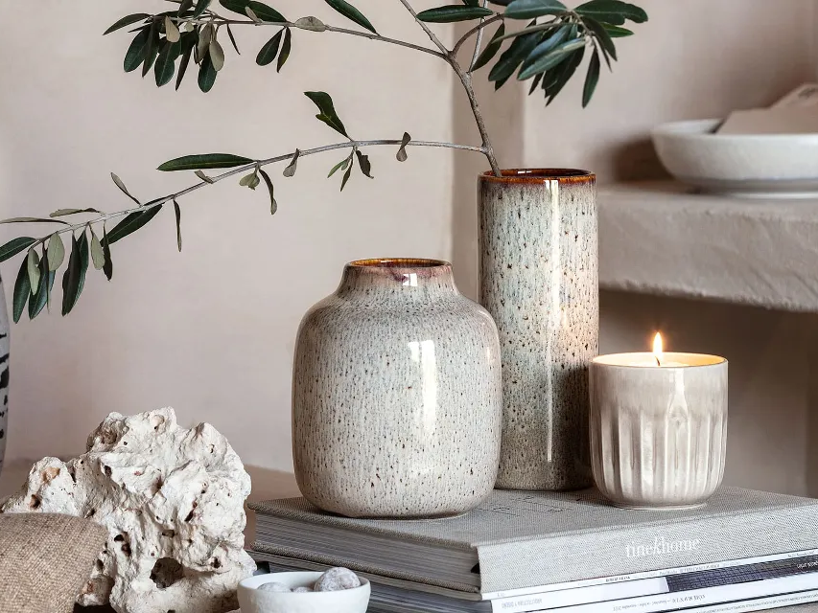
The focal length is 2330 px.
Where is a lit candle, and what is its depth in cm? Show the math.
Pixel: (658, 426)
Endpoints: (655, 508), (662, 336)
Size in the image = √((662 − 655)² + (508 − 336)²) = 172 px
Real size ≈ 8.9 cm
Depth = focal length × real size / size in the image = 2330 × 8.9 / 172 = 120.6 cm
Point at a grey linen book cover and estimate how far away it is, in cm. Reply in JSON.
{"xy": [549, 538], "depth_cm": 115.8}
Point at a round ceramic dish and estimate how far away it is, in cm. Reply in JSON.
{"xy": [785, 160], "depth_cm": 177.1}
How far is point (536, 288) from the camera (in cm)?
125.0
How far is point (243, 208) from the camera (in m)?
1.820
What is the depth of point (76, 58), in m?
1.701
